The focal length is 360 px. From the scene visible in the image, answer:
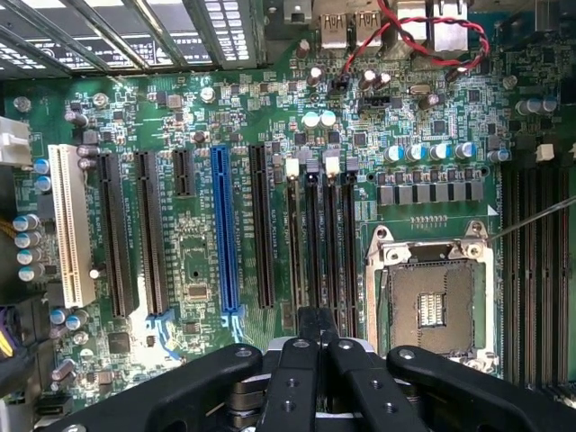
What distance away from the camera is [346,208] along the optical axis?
20.0 centimetres

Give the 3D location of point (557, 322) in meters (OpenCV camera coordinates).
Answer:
(0.163, 0.062, 0.211)

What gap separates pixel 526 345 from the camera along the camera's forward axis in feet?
0.691

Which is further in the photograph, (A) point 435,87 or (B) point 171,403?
(A) point 435,87

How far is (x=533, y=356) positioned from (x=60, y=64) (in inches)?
12.28

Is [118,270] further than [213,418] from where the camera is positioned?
Yes

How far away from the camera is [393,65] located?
19.7 centimetres

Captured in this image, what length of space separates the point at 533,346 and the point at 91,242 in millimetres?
268

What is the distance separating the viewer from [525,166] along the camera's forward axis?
0.194 meters

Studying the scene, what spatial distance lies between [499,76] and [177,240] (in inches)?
8.13

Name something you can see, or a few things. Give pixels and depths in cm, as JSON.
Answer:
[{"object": "motherboard", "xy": [197, 252], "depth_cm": 20.2}]

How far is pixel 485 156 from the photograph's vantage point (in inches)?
8.01

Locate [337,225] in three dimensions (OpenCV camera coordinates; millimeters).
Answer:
(28, 3, 201)

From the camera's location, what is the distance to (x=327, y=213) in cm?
20.0

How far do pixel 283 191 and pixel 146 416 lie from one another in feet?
0.465

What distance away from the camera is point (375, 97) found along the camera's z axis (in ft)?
0.622

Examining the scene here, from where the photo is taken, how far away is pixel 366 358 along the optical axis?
10.4 cm
